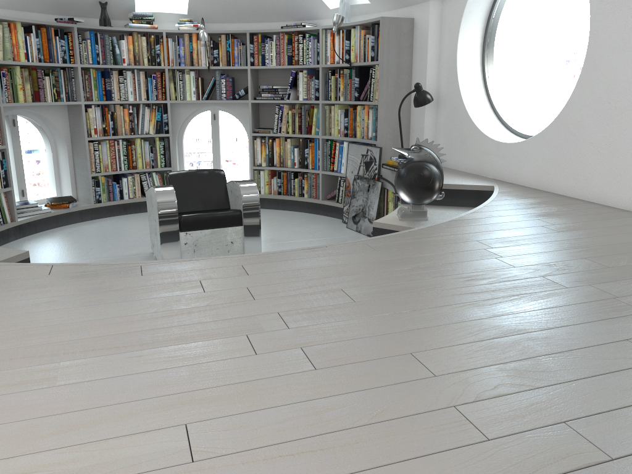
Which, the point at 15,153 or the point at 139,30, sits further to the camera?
the point at 15,153

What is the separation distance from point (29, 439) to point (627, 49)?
3470mm

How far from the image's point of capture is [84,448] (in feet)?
3.61

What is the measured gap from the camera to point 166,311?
1777 mm

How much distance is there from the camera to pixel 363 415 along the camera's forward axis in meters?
1.21

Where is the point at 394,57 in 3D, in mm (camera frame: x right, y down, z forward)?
(739, -1542, 5178)

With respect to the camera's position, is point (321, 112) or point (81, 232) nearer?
point (81, 232)

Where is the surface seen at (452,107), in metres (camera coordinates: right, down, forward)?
(1.22, -1.01, 4.91)

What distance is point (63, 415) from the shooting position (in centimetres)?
121

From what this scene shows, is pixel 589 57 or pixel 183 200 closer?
pixel 589 57

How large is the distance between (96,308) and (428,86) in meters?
4.01

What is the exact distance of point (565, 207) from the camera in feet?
10.9

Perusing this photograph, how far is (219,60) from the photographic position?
636cm

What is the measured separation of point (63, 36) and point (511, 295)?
535 cm

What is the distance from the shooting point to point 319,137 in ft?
19.9

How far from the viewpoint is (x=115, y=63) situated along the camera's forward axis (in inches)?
241

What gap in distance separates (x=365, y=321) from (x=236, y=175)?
1201 inches

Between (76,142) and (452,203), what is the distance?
4.16 m

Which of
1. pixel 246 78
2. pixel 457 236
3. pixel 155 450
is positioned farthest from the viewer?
pixel 246 78

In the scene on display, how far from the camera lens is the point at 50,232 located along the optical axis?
18.1 feet

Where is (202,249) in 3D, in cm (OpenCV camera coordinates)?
(-90, 23, 437)

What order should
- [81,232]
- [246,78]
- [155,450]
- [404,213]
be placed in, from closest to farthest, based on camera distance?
[155,450] → [404,213] → [81,232] → [246,78]

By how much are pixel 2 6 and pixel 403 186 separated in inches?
172
